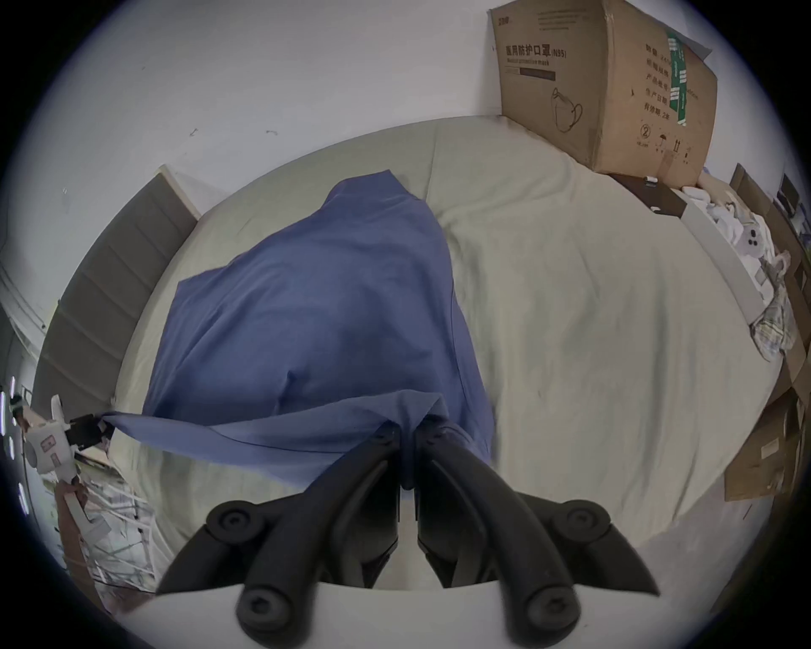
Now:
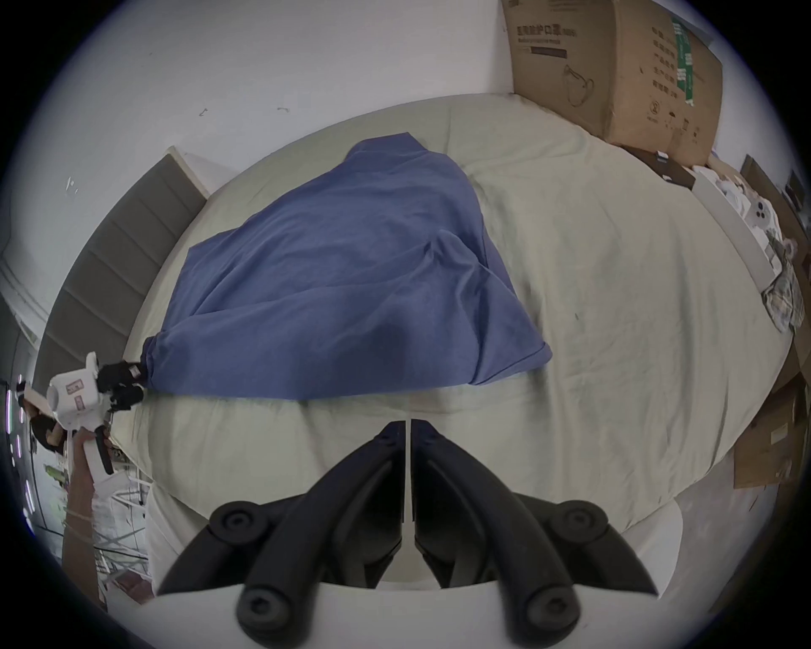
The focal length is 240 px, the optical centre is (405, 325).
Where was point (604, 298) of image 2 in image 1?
[570, 370]
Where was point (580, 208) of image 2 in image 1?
[559, 262]
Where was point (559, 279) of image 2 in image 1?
[526, 353]
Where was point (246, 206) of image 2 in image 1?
[232, 241]
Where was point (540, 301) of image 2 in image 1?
[503, 378]
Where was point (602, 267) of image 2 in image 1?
[574, 335]
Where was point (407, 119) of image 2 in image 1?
[392, 148]
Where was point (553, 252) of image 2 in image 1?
[523, 322]
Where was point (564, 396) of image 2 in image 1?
[516, 470]
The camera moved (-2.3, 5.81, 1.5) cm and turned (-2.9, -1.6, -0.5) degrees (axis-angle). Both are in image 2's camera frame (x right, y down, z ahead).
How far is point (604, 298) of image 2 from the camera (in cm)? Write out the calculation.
In image 1: (570, 370)
Lens distortion: too large to triangulate
Depth by eye ≈ 16.8 cm
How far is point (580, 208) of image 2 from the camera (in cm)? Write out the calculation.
In image 1: (559, 262)
Lens distortion: too large to triangulate
Depth by eye ≈ 22.2 cm
